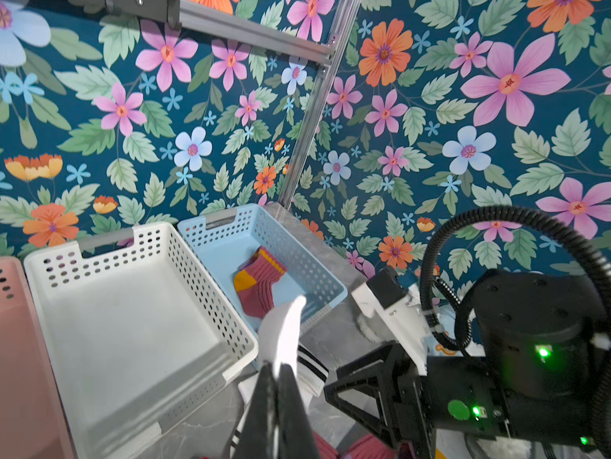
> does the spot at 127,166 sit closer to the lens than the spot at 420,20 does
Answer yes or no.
Yes
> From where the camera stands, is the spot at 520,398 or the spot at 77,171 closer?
The spot at 520,398
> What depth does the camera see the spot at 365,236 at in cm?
77.0 centimetres
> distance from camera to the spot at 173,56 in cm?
40.1 centimetres
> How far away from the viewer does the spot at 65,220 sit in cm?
40.1 centimetres
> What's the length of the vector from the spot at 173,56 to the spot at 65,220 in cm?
31.2 centimetres
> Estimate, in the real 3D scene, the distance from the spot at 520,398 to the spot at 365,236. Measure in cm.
57.0 centimetres
